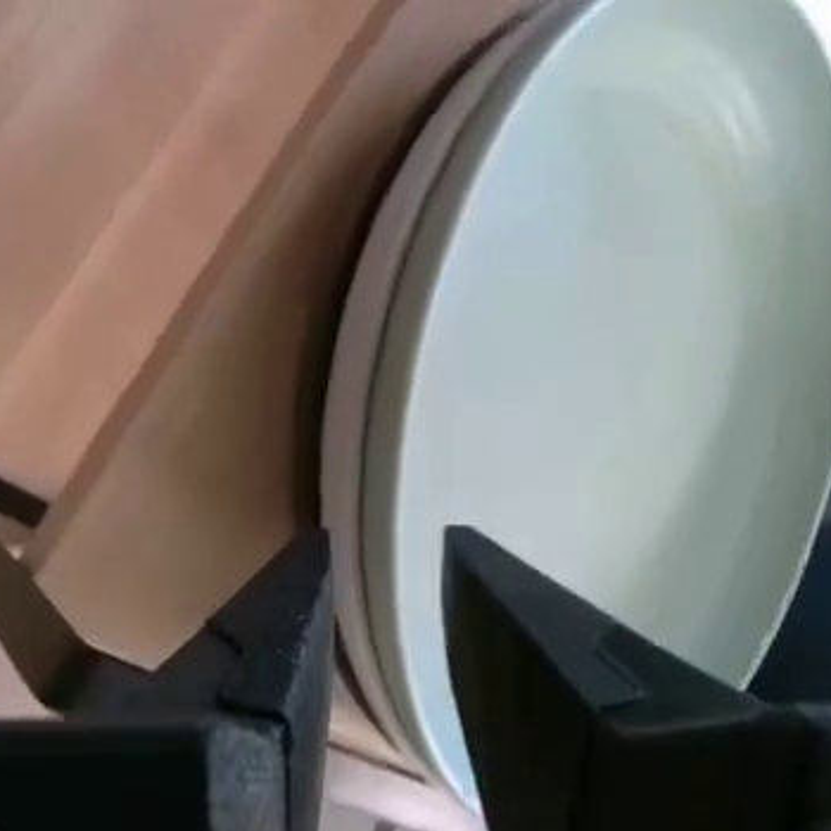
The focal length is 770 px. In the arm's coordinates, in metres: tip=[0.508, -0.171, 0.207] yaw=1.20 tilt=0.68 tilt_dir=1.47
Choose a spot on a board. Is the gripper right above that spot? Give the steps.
Board: pixel (240, 378)
Going straight down, the gripper lands at: (203, 479)
Offset right in the picture ≈ 0.009 m
Offset up in the picture ≈ 0.020 m
Picture right, in the arm's axes = (cos(yaw), sin(yaw)) = (cos(1.20), sin(1.20)) = (0.362, 0.932)
Picture up, in the arm's axes = (-sin(yaw), cos(yaw)) = (-0.932, 0.362)
Move = offset right × picture right + offset up × picture up = 0.009 × (0.362, 0.932) + 0.020 × (-0.932, 0.362) = (-0.015, 0.016) m
Goal = tip + move = (0.508, -0.171) + (-0.015, 0.016) = (0.493, -0.155) m
Distance to move = √((-0.015)² + 0.016²) = 0.022 m
Lined up (within 0.02 m)? 0.022 ≥ 0.02, so no
